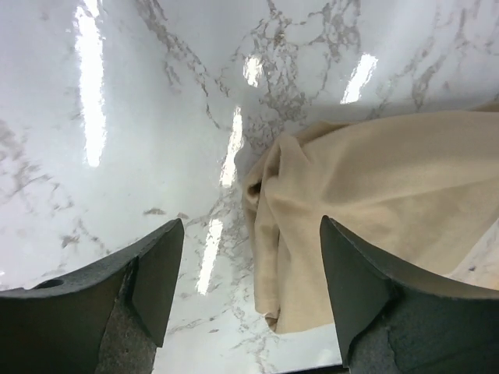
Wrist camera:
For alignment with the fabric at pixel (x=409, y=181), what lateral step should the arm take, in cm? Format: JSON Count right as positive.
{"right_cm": 10}
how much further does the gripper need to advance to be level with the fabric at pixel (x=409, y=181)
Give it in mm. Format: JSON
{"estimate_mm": 40}
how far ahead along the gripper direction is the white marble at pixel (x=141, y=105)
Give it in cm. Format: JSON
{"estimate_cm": 6}
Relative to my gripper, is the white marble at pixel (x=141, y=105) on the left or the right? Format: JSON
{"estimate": "left"}
